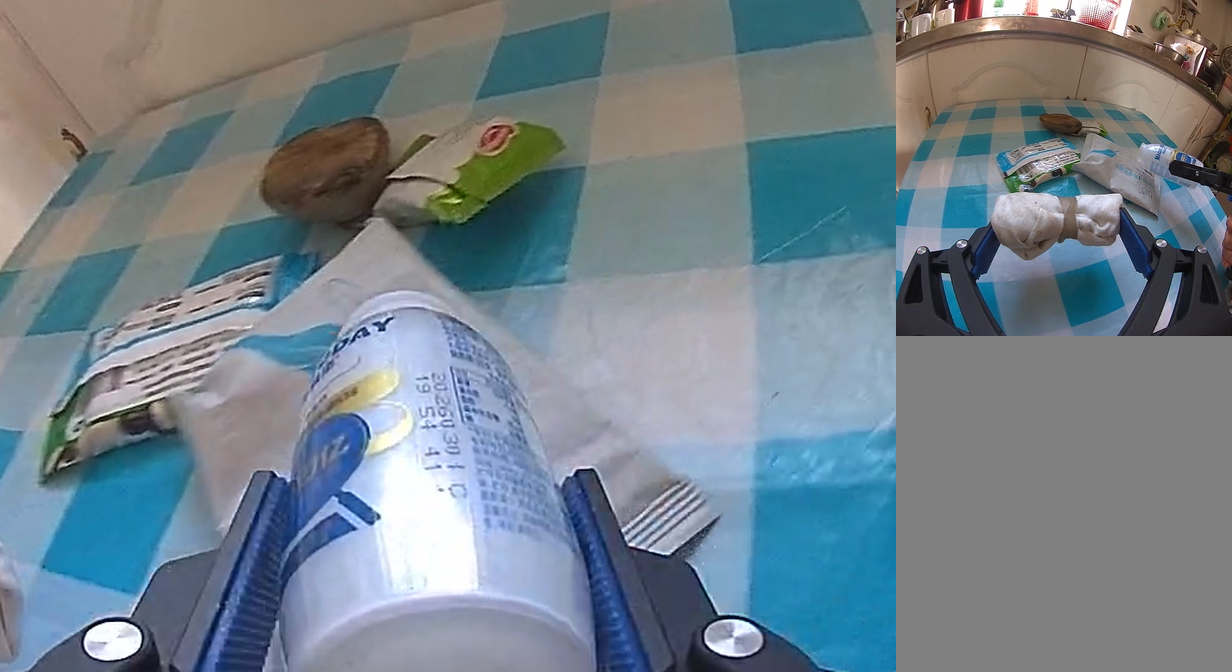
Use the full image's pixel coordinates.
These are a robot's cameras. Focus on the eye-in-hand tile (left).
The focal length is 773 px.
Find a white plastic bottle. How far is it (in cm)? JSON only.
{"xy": [431, 511], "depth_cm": 9.4}
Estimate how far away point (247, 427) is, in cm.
20.3
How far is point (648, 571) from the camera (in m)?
0.09
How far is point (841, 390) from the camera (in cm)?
16.2
